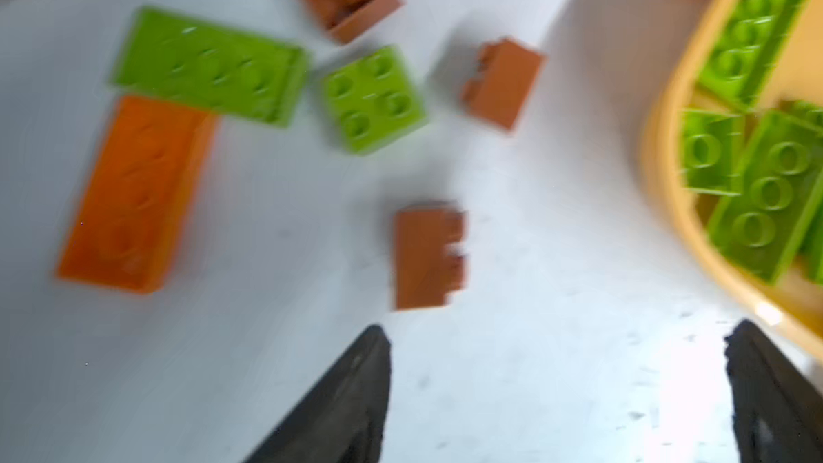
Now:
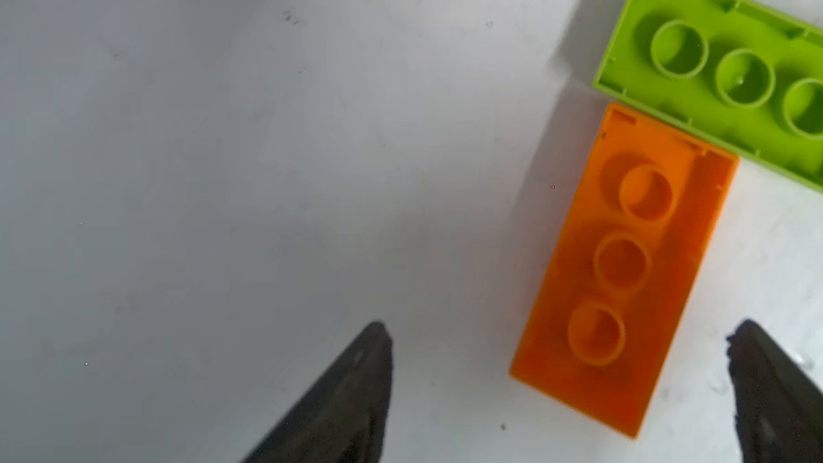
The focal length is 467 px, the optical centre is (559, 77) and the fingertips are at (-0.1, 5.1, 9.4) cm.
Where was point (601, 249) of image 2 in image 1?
[125, 185]
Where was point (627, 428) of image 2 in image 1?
[142, 290]
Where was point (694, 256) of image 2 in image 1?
[188, 175]
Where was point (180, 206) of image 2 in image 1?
out of view
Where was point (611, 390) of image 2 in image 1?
[132, 269]
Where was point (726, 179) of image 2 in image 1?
[210, 127]
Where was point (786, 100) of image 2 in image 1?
[240, 75]
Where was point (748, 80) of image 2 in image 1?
[218, 67]
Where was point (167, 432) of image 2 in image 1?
out of view
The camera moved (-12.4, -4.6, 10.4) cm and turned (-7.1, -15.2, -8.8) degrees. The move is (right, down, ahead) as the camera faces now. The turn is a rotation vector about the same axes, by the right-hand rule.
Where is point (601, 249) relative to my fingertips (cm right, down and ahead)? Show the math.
Match in image 1: (125, 185)
Lens distortion: small
Without the rotation = (125, 185) rotated by (7.1, 15.2, 8.8) degrees = (312, 66)
Shift in x = 312 - 601 = -289 px
Pixels from centre = 312 - 559 = -247 px
Depth = (focal length × move right - pixels from centre × move ahead) / shift = (467 × (-12.4) - (-247) × 10.4) / (-289) = (-5790.8 - (-2568.8)) / (-289) = -3222 / (-289) = 11.1 cm
Right of the camera ≈ 1.0 cm
Down from the camera ≈ 3.8 cm
Offset = (right, down, depth) - fingertips = (1.0, 3.8, 11.1) - (-0.1, 5.1, 9.4) = (1.1, -1.3, 1.7) cm
Would closing now pinch that exact spot? no
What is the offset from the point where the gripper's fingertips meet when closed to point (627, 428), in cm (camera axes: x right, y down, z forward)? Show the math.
Match in image 1: (142, 290)
Lens distortion: small
Without the rotation = (142, 290) rotated by (7.1, 15.2, 8.8) degrees = (318, 151)
Shift in x = 318 - 627 = -309 px
Pixels from centre = 318 - 559 = -241 px
Depth = (focal length × move right - pixels from centre × move ahead) / shift = (467 × (-12.4) - (-241) × 10.4) / (-309) = (-5790.8 - (-2506.4)) / (-309) = -3284.4 / (-309) = 10.6 cm
Right of the camera ≈ 1.5 cm
Down from the camera ≈ 7.5 cm
Offset = (right, down, depth) - fingertips = (1.5, 7.5, 10.6) - (-0.1, 5.1, 9.4) = (1.6, 2.4, 1.2) cm
Would closing now pinch that exact spot? no
